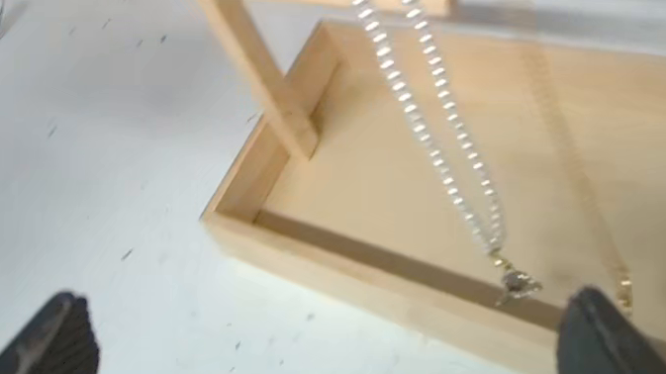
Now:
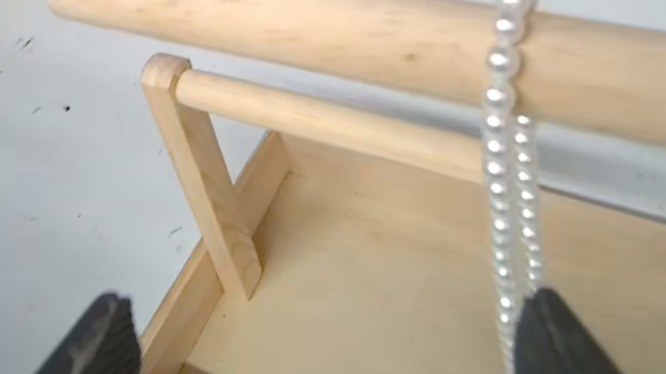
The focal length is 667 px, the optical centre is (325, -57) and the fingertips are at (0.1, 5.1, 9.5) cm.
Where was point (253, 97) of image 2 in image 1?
out of view
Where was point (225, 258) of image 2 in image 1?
[282, 126]
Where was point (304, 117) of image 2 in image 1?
out of view
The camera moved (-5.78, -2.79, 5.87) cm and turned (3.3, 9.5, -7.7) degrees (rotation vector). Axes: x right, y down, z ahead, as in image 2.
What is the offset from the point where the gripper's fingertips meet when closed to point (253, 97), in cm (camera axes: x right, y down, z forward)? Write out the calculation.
In image 1: out of view, so can't triangulate
Depth by eye: about 26.3 cm
Right of the camera: about -2.8 cm
Down from the camera: about 5.7 cm
From the fingertips = (right, down, depth) - fingertips = (-2.8, 5.7, 26.3) - (0.1, 5.1, 9.5) = (-2.9, 0.6, 16.8) cm
If I closed now, would that point be between the fingertips? no
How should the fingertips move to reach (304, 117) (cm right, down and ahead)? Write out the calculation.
In image 1: out of view, so can't triangulate
Depth by eye: about 25.4 cm
Right of the camera: about -0.8 cm
Down from the camera: about 6.2 cm
From the fingertips = (right, down, depth) - fingertips = (-0.8, 6.2, 25.4) - (0.1, 5.1, 9.5) = (-0.9, 1.1, 15.9) cm
If I closed now, would that point be between the fingertips? no
